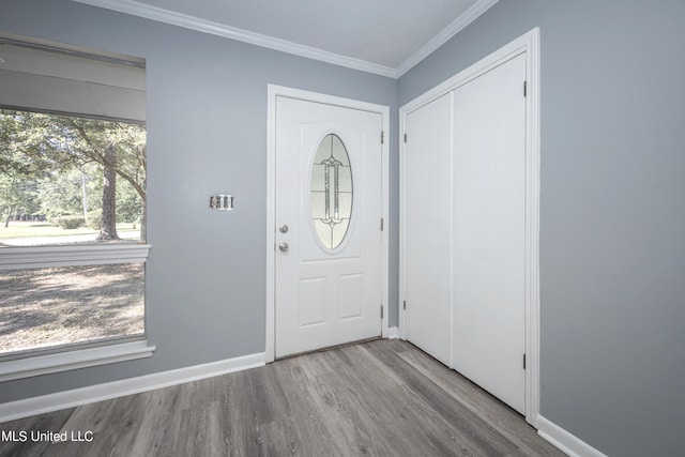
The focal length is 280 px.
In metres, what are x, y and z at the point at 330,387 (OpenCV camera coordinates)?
(-0.08, 1.10, 1.93)

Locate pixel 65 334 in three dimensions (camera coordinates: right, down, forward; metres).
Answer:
(-1.83, 0.70, 1.86)

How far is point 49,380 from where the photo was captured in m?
1.71

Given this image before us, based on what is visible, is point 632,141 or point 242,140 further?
point 242,140

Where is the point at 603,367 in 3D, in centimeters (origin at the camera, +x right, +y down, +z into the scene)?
(120, 64, 129)

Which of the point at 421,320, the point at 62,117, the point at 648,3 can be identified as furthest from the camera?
the point at 421,320

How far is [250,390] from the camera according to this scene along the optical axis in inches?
75.6

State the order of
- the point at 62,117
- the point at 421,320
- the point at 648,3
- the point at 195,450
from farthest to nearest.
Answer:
1. the point at 421,320
2. the point at 62,117
3. the point at 195,450
4. the point at 648,3

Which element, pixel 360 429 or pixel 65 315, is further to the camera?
pixel 65 315

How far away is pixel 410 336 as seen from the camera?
2.61m

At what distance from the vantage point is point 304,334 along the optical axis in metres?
2.40

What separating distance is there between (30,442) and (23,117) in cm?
187

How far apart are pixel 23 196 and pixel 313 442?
2300mm

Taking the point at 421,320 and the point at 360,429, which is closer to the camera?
the point at 360,429

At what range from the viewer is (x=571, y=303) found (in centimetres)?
141

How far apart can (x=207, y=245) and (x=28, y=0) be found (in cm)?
175

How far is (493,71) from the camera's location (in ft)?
5.88

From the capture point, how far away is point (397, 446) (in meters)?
1.45

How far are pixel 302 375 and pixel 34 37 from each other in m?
2.75

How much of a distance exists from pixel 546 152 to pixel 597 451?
1.46m

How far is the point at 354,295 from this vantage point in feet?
8.51

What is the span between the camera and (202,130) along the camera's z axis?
80.4 inches

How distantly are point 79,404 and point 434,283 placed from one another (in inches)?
100
